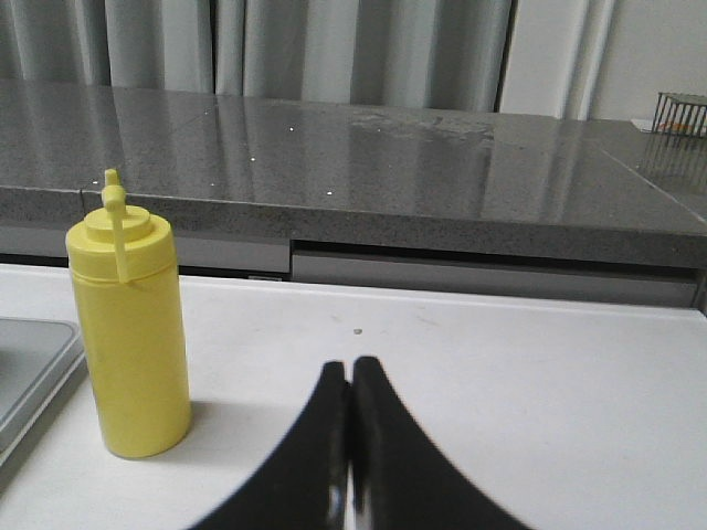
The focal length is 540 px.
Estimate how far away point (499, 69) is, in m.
1.10
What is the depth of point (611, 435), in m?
0.43
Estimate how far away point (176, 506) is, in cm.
35.1
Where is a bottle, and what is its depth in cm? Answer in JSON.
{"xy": [122, 245], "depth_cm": 31.4}
